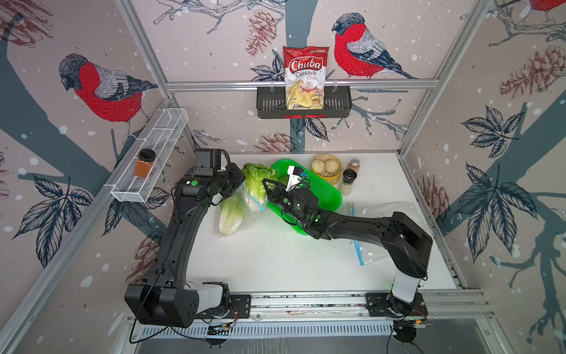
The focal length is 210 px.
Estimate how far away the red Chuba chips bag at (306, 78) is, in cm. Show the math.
Endpoints: (306, 47), (306, 109)
Real size ≈ 24.5 cm
Apparent size = 109 - 47 = 62 px
Depth = focal length · real size / apparent size = 210 · 24.5 / 62 = 83.0 cm
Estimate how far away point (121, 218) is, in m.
0.724
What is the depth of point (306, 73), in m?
0.859
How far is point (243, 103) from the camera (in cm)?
103.9
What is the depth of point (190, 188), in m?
0.497
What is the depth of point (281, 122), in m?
1.153
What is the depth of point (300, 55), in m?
0.869
